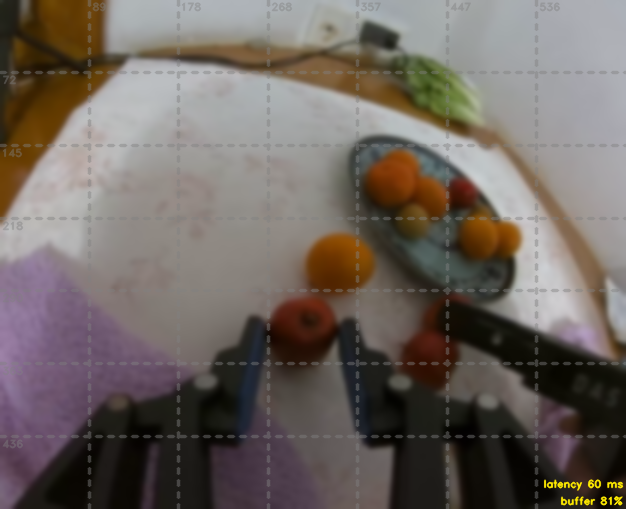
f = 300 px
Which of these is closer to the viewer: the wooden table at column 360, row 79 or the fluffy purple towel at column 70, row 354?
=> The fluffy purple towel
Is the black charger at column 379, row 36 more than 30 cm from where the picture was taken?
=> Yes
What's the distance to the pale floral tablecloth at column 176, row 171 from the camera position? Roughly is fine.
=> 17 cm
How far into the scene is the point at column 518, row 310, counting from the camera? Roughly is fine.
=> 22 cm
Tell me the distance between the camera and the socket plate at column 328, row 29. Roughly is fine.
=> 42 cm
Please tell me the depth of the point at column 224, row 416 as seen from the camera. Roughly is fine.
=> 7 cm
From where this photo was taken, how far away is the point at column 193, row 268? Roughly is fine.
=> 14 cm
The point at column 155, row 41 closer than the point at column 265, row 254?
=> No
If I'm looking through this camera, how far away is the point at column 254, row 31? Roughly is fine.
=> 36 cm
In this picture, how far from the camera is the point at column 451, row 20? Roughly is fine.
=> 52 cm
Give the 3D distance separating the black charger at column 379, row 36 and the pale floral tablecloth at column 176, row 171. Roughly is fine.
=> 48 cm
